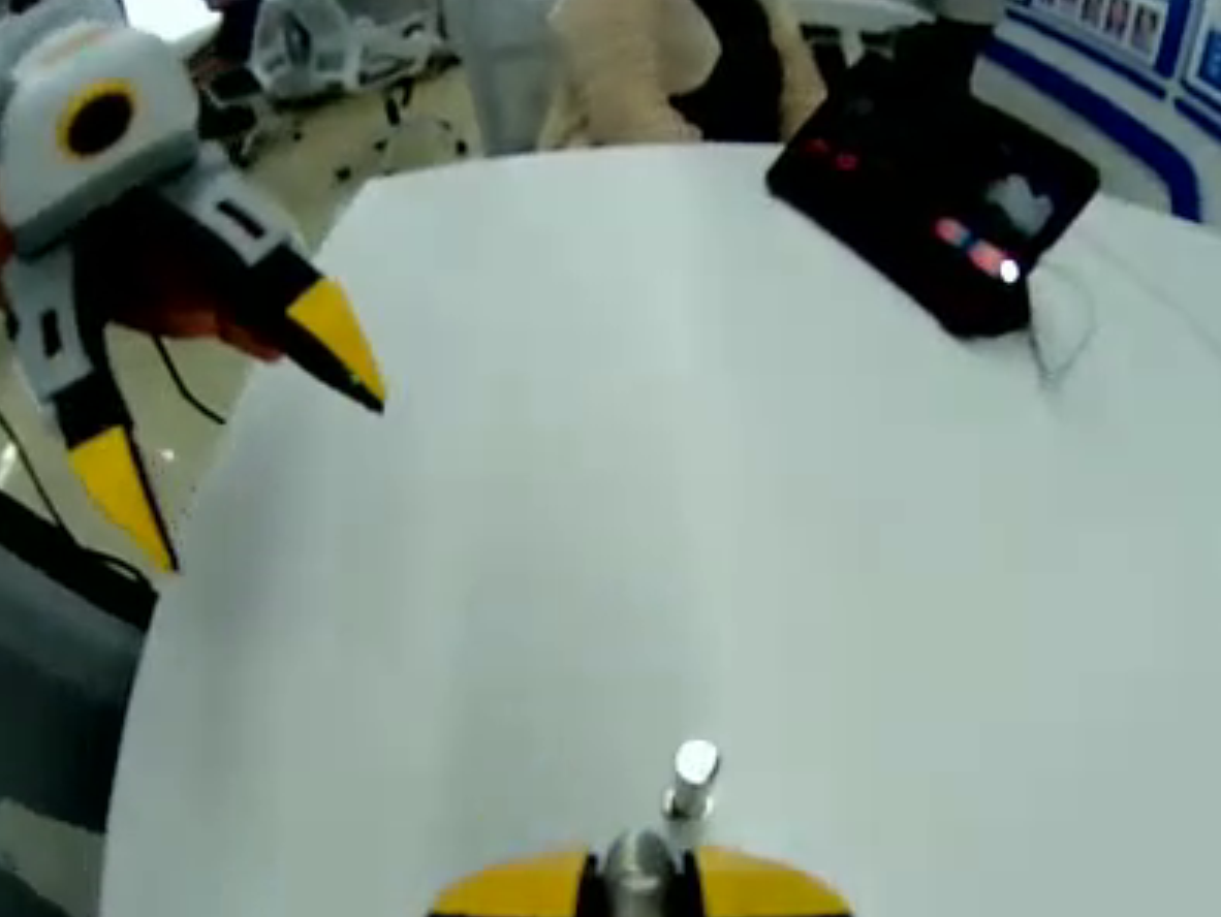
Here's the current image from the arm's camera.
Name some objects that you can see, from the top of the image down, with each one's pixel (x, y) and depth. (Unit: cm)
office chair: [828, 48]; 139.3 cm
black case: [903, 171]; 36.6 cm

